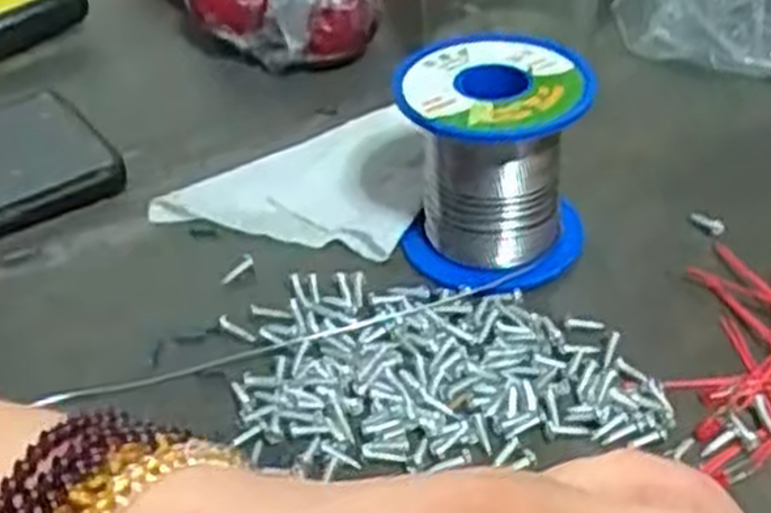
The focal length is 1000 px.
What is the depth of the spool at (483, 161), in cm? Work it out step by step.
Edges: (497, 33), (498, 290)
Real span ≈ 8.8 cm
Span in the image = √((498 − 497)² + (290 − 33)²) = 257 px
Distance from the camera = focal length × real span / span in the image = 1000 × 8.8 / 257 = 34.2 cm
